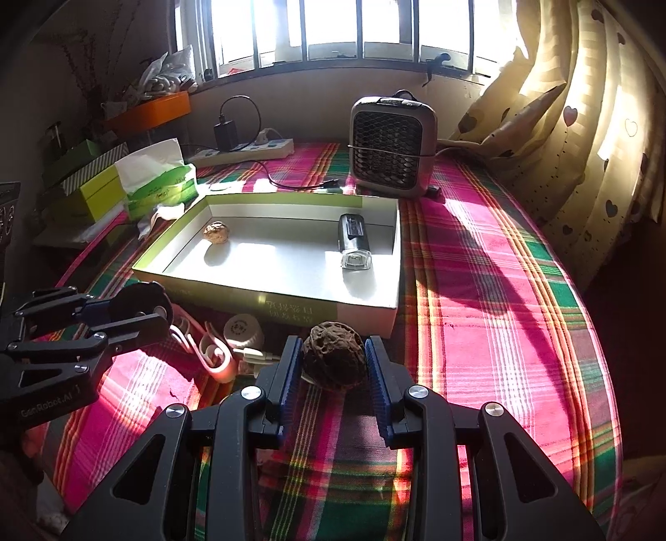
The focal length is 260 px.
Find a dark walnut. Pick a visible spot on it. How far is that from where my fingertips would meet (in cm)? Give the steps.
Where the fingertips would meet: at (332, 350), depth ~ 12.9 cm
Dark walnut: at (333, 360), depth ~ 10.1 cm
Ahead = object depth - fingertip depth = 10.1 - 12.9 = -2.8 cm
Right of the fingertips ~ 0.0 cm
Down from the fingertips ~ -0.4 cm
Straight-line distance = sqrt(ahead**2 + right**2 + down**2) = sqrt((-2.8)**2 + 0.0**2 + (-0.4)**2) = 2.8 cm
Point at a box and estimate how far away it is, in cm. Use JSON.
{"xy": [366, 310], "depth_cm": 15.8}
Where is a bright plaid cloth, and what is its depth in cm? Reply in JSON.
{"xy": [499, 291], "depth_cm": 20.2}
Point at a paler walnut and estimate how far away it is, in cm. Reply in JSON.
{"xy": [217, 231], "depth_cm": 25.0}
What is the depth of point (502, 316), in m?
0.182
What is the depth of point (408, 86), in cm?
46.4
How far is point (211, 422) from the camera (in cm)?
6.6
